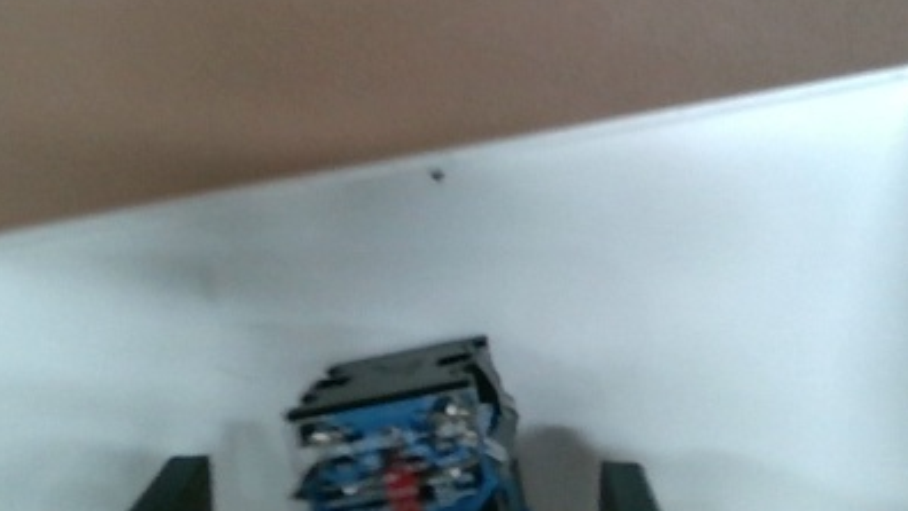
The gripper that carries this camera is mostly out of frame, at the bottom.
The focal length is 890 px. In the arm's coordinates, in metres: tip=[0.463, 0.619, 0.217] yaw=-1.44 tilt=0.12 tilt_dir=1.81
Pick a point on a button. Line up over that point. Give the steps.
Button: at (406, 480)
Where the gripper would land: (410, 495)
Gap right in the picture ~ 0.000 m
Gap up in the picture ~ 0.004 m
Picture right, in the arm's axes = (cos(yaw), sin(yaw)) = (cos(-1.44), sin(-1.44)) = (0.130, -0.991)
Picture up, in the arm's axes = (-sin(yaw), cos(yaw)) = (0.991, 0.130)
Move = gap right * picture right + gap up * picture up = 0.000 * (0.130, -0.991) + 0.004 * (0.991, 0.130) = (0.004, 0.001) m
Target = tip + move = (0.463, 0.619) + (0.004, 0.001) = (0.467, 0.620) m
Distance to move = sqrt(0.004**2 + 0.001**2) = 0.004 m
Lined up already (within 0.02 m)? 0.004 < 0.02, so yes
